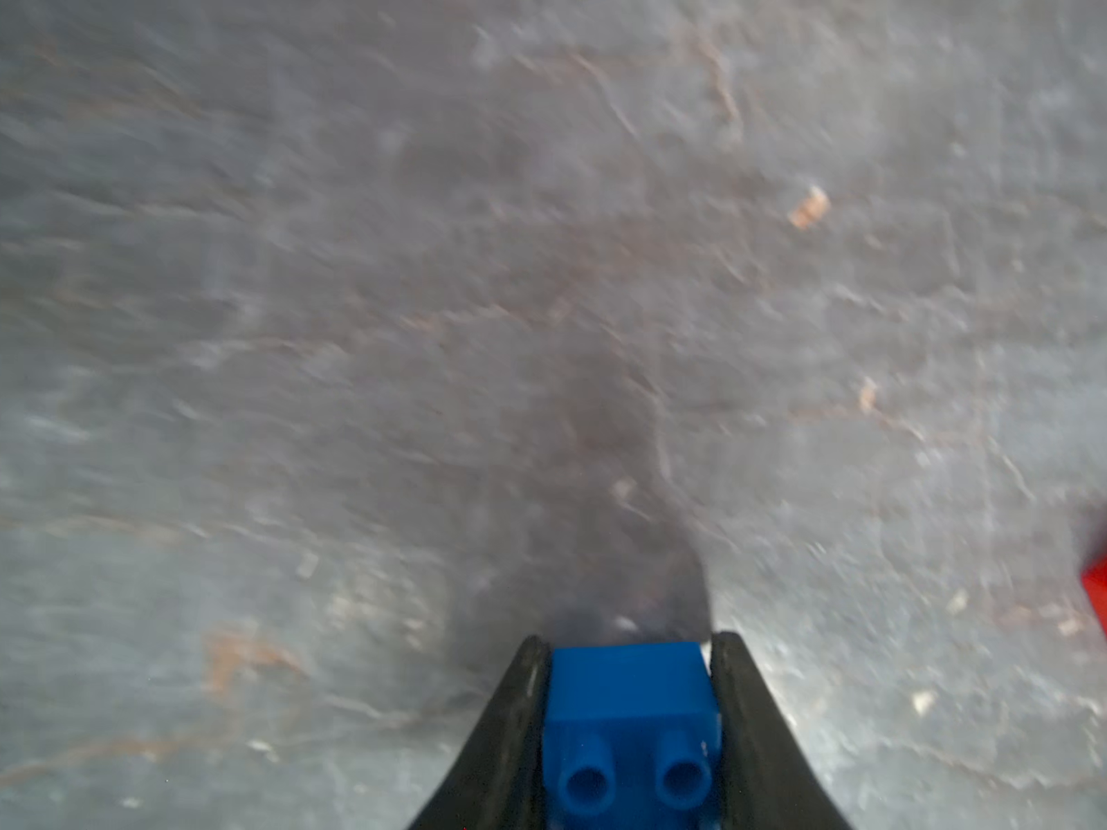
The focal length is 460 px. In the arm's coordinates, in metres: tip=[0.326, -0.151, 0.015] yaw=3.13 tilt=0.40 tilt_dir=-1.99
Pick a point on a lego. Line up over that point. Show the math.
Lego: pixel (632, 724)
Where the gripper would land: (624, 666)
Error right in the image ≈ -0.002 m
Error up in the image ≈ 0.004 m
Image right, in the arm's axes = (cos(yaw), sin(yaw)) = (cos(3.13), sin(3.13)) = (-1.000, 0.012)
Image up, in the arm's axes = (-sin(yaw), cos(yaw)) = (-0.012, -1.000)
Move = error right × image right + error up × image up = -0.002 × (-1.000, 0.012) + 0.004 × (-0.012, -1.000) = (0.002, -0.004) m
Goal = tip + move = (0.326, -0.151) + (0.002, -0.004) = (0.328, -0.155) m
Length of the move = √(0.002² + (-0.004)²) = 0.004 m
Already lined up (within 0.02 m)? 0.004 < 0.02, so yes
